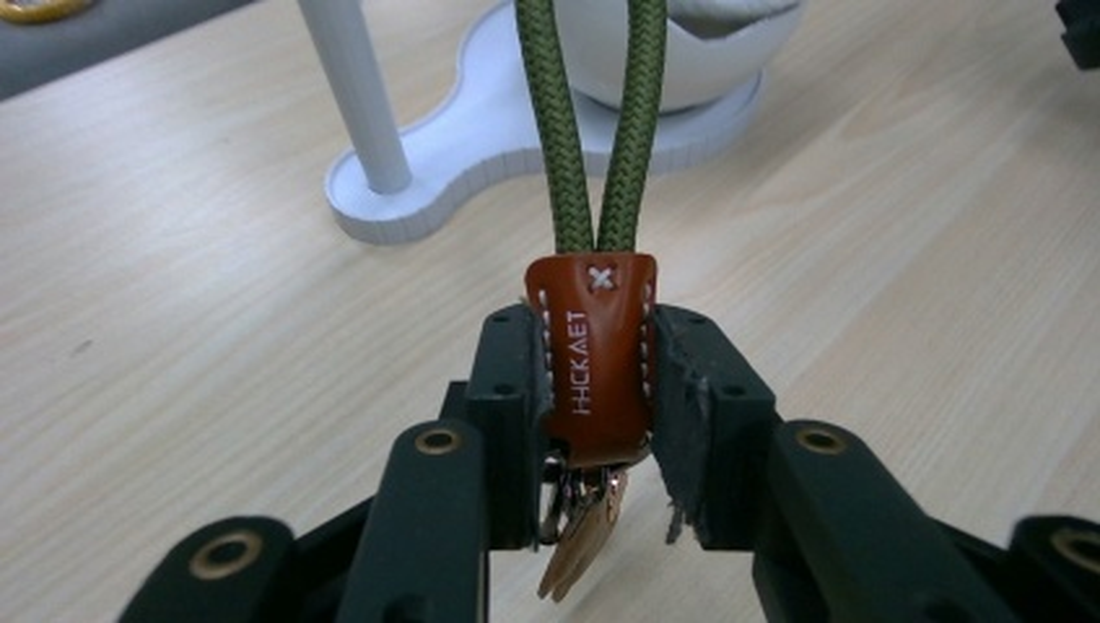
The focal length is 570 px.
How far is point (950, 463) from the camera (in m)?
0.196
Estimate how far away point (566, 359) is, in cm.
9.9
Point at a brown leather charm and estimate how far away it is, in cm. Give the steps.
Pixel: (590, 289)
Edge pixels: (591, 253), (591, 465)
Span in pixels = 465 - 253 = 212 px
Real span: about 3.7 cm
Distance = focal length * real span / span in pixels = 570 * 3.7 / 212 = 9.9 cm
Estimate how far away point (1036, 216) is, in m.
0.257
